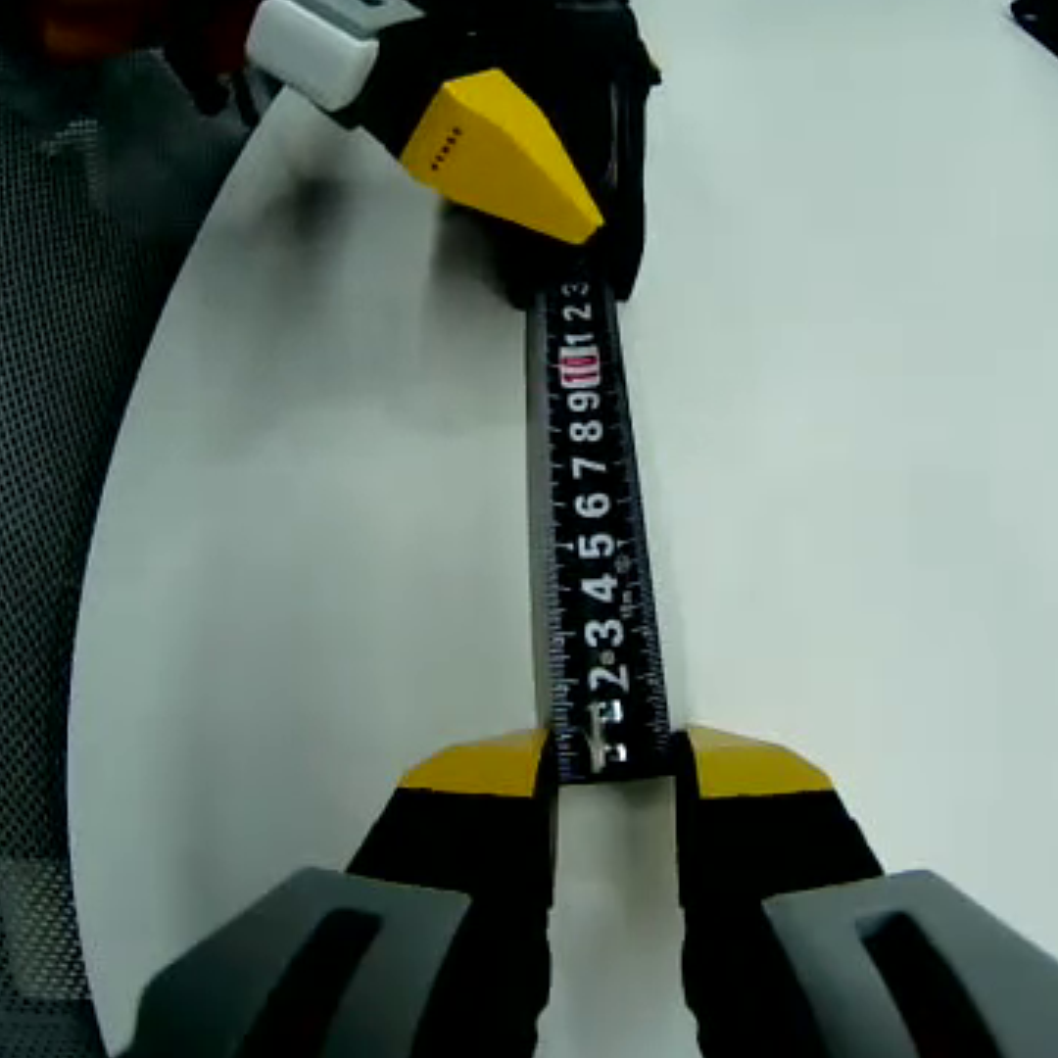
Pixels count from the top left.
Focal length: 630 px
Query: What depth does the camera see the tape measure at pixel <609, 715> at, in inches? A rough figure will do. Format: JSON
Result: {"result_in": 5}
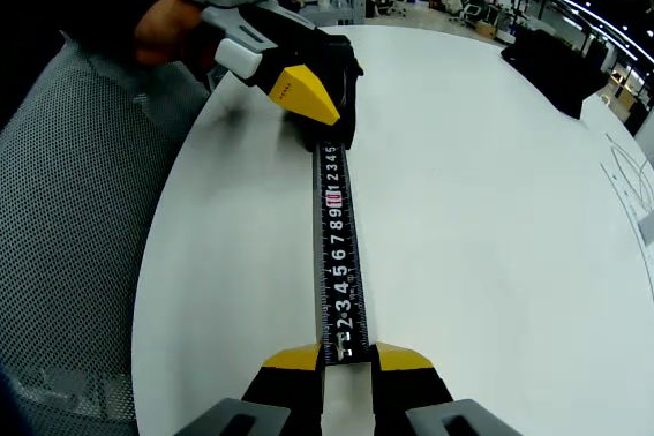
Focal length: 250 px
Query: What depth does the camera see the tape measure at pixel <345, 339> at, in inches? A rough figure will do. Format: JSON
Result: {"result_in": 5}
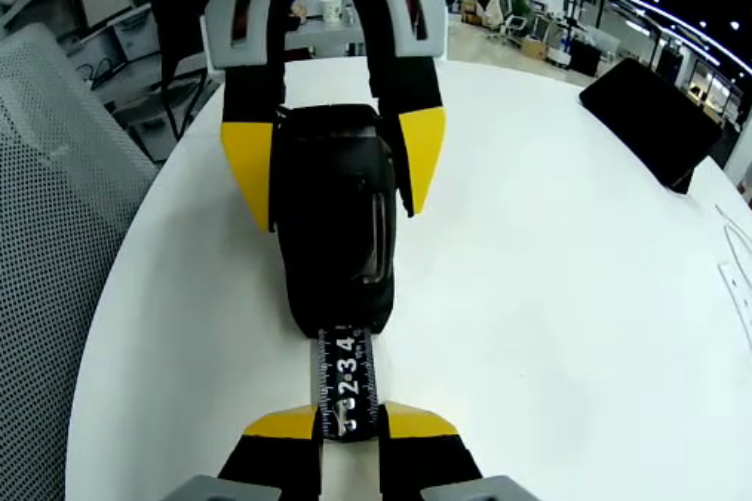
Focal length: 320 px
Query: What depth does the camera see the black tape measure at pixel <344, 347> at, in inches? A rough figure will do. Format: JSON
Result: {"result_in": 5}
